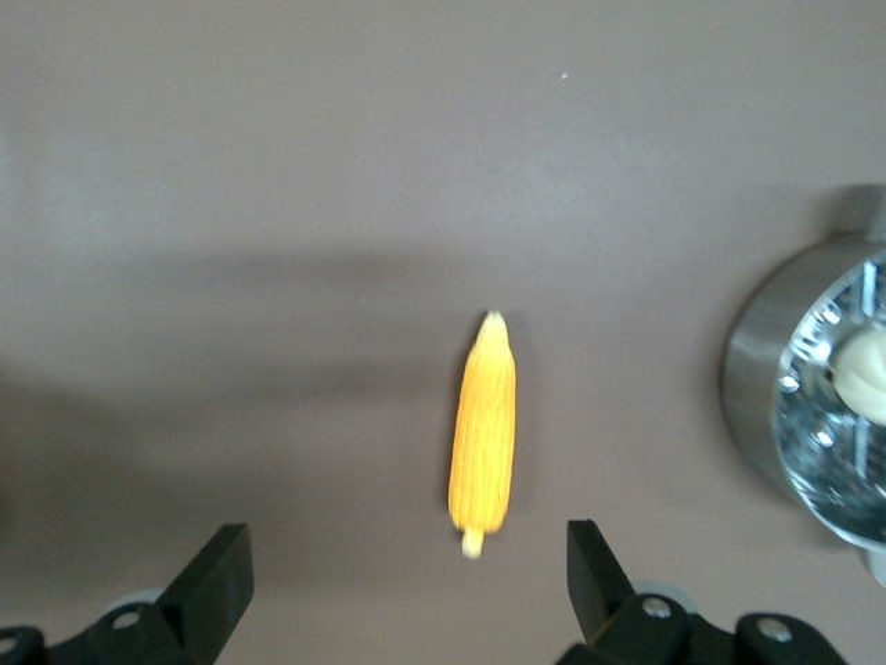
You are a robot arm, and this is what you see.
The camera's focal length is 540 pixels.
teleop check: sideways distance from claw to the white bun?
=> Right 34 cm
Advance the TCP 10 cm along its approach direction: would it remain short of the corn? True or false?
=> True
Which way is the corn, left or right of the gripper jaws?
=> Right
Along the approach direction, how far must the gripper still advance to reach the white bun?
=> ~25 cm
